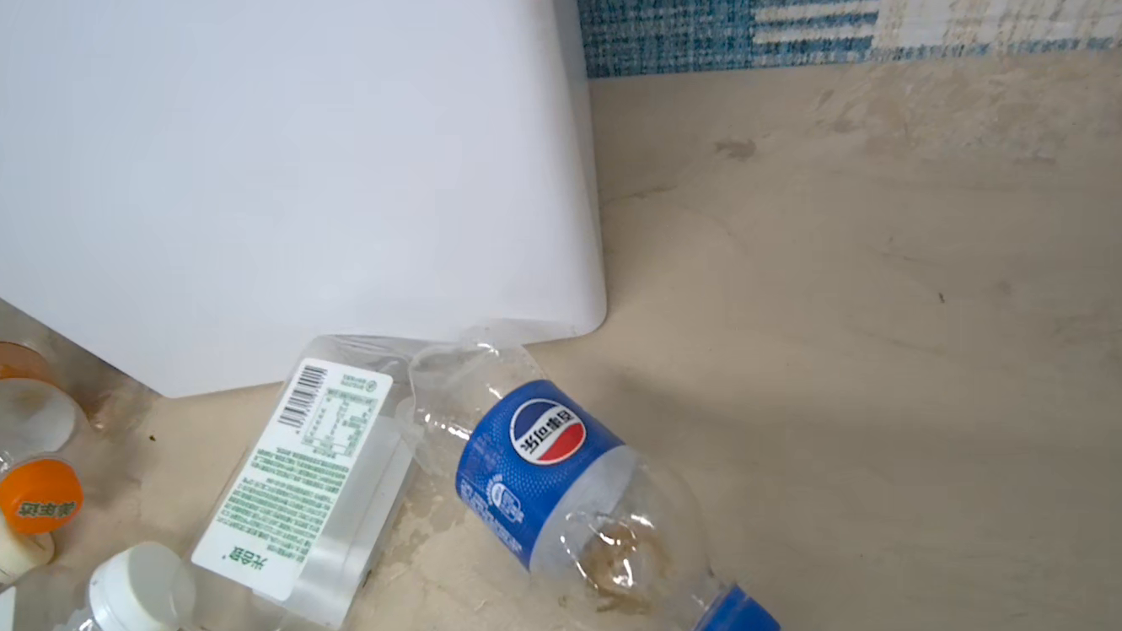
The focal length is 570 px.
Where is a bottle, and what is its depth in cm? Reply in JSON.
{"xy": [596, 516], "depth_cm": 18.5}
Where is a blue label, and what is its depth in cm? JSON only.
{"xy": [534, 443], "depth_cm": 19.7}
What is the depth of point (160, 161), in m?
0.19
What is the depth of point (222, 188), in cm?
20.5
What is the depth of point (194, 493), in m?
0.30
